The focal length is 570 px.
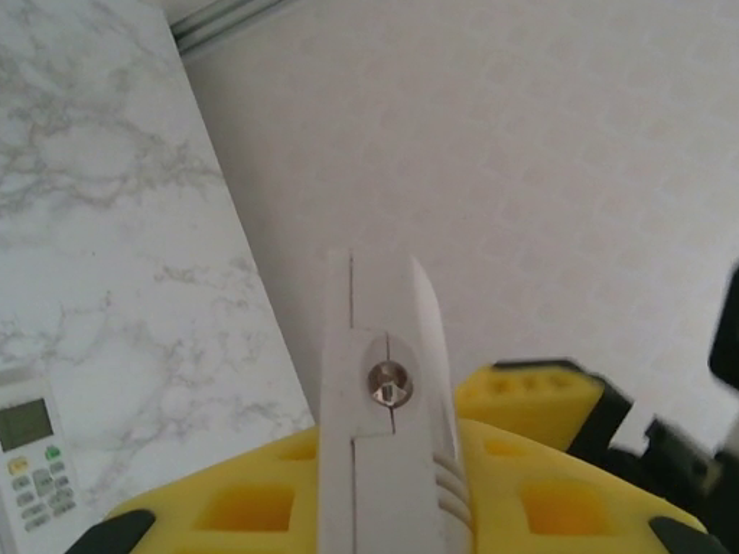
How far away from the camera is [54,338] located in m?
0.45

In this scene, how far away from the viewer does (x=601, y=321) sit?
0.69 m

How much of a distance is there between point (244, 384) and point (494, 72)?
1.581 feet

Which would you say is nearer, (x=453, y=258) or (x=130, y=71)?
(x=130, y=71)

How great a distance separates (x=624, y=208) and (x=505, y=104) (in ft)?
0.63

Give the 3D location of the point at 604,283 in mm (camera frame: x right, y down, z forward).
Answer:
(288, 8, 680)

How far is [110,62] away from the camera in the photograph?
61.7 centimetres

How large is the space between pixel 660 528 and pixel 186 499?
54 mm

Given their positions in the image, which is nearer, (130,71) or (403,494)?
(403,494)

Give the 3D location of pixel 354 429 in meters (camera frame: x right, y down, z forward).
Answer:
(-0.002, 0.016, 0.061)

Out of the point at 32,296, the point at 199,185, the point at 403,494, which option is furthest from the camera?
the point at 199,185

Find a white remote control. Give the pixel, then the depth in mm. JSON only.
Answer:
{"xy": [25, 459], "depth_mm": 378}

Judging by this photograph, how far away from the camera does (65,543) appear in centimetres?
39.4

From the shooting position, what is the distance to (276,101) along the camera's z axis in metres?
0.79

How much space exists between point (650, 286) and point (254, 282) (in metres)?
0.49

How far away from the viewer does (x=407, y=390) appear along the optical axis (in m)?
0.06

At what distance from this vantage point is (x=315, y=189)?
0.78 m

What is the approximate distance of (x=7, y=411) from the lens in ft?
1.24
